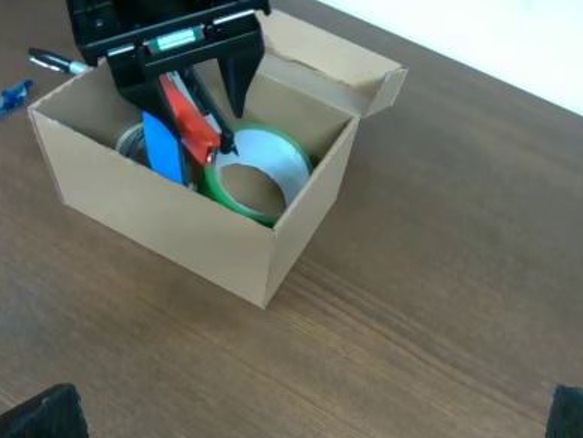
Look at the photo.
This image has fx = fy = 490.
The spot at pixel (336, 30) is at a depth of 0.639 meters.
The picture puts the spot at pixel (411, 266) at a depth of 0.419 meters.
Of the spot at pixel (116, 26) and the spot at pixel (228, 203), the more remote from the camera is the spot at pixel (228, 203).
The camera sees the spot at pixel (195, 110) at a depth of 0.348 meters.
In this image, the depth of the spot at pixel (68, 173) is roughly 0.369 meters.
